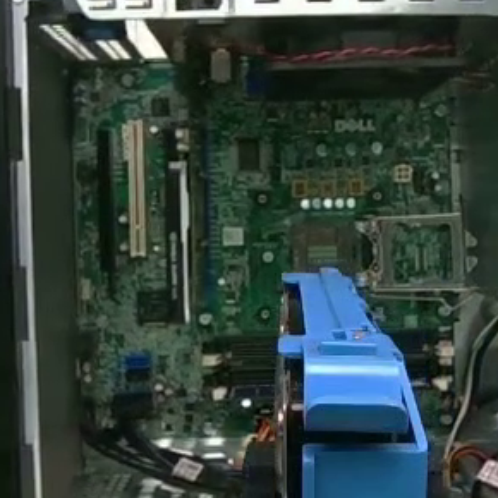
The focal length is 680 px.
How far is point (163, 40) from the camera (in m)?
0.353
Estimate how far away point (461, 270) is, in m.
0.436
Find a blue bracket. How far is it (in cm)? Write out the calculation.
Location: (363, 478)
Endpoints: (306, 441), (422, 430)
Apparent size = sqrt((422 - 306)^2 + (441 - 430)^2) = 117 px
True size ≈ 2.0 cm
Depth = focal length * true size / apparent size = 680 * 2.0 / 117 = 11.6 cm
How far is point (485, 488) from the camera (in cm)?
38.0
